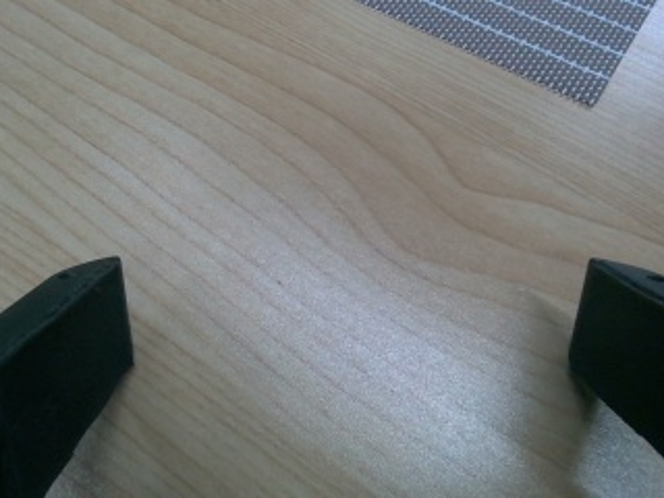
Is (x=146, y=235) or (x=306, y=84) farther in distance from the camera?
(x=306, y=84)

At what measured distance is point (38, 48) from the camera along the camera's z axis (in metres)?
0.133

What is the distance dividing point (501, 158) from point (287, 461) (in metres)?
0.091

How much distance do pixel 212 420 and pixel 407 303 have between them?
48 millimetres

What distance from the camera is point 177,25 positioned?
14.0 centimetres

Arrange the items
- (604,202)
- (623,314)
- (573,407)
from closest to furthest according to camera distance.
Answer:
1. (623,314)
2. (573,407)
3. (604,202)

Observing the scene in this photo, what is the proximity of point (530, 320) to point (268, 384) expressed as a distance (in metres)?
0.059

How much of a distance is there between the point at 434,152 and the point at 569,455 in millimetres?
76

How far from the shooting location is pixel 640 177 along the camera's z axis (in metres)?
0.121

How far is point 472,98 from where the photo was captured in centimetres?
13.1

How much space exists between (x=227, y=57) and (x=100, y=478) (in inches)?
4.51

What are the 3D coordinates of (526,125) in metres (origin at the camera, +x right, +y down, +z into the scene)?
(0.053, -0.034, 0.127)

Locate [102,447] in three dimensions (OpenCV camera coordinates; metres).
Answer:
(-0.045, 0.039, 0.086)

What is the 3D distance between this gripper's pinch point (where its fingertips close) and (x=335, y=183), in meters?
0.023

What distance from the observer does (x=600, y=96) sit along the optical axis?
0.435 ft

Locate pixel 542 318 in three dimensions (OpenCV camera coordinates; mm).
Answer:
(47, 15, 103)

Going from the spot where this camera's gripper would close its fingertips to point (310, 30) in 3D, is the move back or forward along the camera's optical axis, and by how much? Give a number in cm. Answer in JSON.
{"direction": "forward", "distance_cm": 2.8}

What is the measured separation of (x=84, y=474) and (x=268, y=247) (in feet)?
0.194

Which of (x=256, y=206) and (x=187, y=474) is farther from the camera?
(x=256, y=206)

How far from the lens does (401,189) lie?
11.6cm

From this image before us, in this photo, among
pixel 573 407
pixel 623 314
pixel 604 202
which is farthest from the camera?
pixel 604 202

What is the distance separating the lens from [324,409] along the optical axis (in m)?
0.091

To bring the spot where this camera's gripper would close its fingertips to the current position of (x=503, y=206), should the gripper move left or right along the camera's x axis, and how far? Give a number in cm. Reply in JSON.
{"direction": "right", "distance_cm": 4.0}

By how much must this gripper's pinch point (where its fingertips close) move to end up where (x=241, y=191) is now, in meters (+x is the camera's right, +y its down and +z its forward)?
(-0.026, -0.021, 0.000)

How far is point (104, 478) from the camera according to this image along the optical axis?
0.273ft

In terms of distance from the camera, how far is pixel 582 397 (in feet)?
0.314

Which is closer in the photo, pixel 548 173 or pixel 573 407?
pixel 573 407
